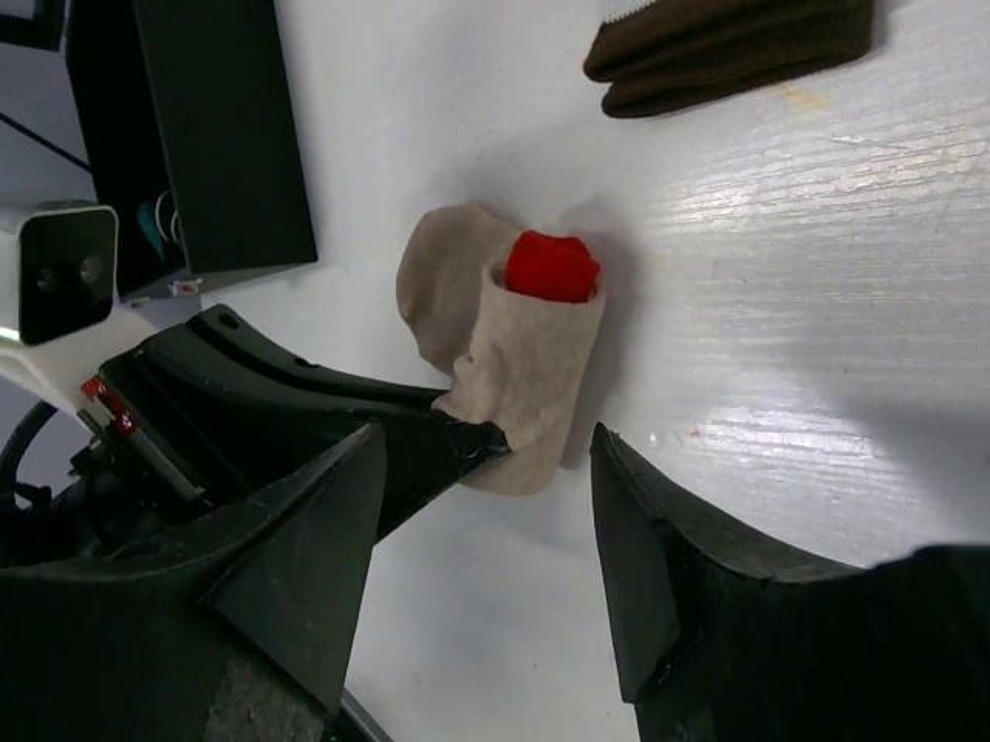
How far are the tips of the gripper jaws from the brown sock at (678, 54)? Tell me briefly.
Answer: Roughly 110 millimeters.
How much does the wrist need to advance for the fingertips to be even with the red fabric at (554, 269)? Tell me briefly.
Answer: 60 millimeters in the pointing direction.
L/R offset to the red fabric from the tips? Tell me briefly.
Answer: Maybe 19 millimeters to the right.
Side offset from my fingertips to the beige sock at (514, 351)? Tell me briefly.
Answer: 7 millimeters to the right.
